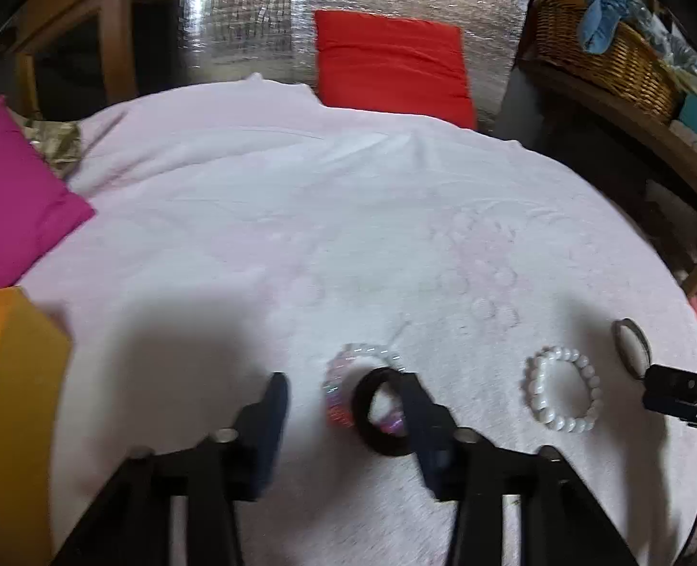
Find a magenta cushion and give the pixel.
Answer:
(1, 191)

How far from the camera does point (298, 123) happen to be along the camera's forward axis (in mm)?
378

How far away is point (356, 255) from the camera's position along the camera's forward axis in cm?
21.0

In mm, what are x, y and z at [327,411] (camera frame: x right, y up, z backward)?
(-10, -63, -136)

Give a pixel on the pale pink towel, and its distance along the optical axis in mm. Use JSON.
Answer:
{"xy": [293, 215], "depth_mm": 238}

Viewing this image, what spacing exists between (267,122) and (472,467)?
43.5cm

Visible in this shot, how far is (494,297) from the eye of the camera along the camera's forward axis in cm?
19.3

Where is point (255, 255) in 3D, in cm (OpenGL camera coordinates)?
(-6.6, 2.0, -20.3)

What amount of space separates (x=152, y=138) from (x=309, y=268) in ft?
1.135

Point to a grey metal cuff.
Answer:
(630, 345)

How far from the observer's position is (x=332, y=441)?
0.412ft

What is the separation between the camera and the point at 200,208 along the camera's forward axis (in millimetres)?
245

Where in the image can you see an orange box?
[6,407]

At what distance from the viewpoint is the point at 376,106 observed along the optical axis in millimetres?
554

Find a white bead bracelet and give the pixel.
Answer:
(562, 390)

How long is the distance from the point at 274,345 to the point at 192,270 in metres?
0.089

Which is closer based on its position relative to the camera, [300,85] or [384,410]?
[384,410]

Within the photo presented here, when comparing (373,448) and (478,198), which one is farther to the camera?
(478,198)

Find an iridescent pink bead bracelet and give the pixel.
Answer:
(342, 384)

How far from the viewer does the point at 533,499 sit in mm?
47

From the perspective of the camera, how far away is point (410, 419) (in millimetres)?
88

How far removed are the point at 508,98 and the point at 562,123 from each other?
0.775 ft

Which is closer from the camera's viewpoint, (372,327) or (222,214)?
(372,327)
